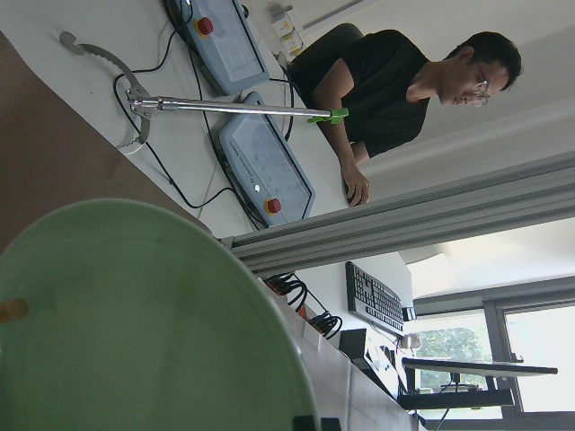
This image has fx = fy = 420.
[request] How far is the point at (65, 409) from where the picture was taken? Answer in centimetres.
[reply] I'd estimate 20.4 centimetres.
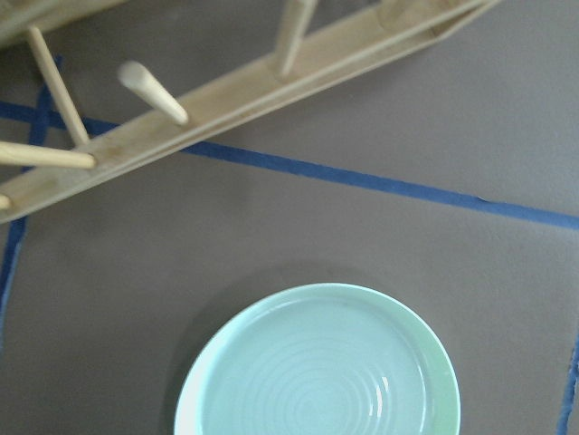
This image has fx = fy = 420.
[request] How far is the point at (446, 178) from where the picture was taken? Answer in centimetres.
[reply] I'd estimate 29.6 centimetres.
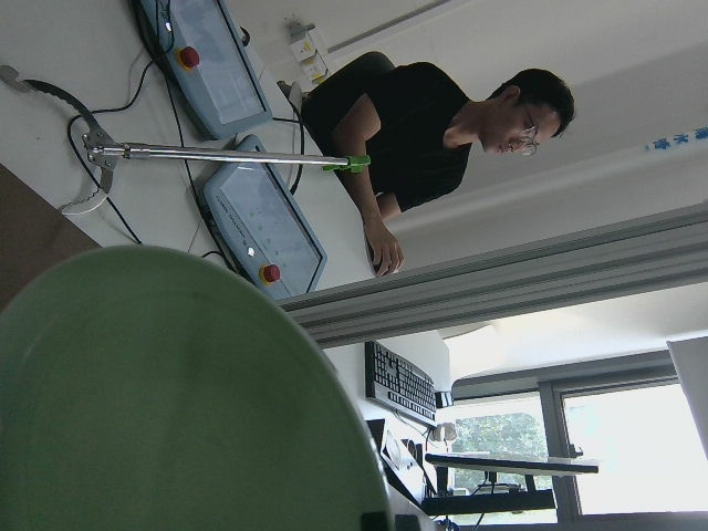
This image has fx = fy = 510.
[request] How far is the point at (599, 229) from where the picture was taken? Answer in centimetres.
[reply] I'd estimate 40.0 centimetres.
